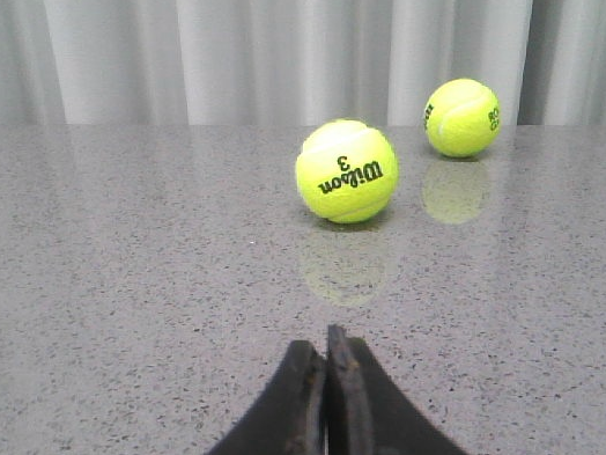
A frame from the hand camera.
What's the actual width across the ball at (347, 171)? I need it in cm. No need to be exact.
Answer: 7 cm
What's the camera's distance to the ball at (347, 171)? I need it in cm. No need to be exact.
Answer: 35 cm
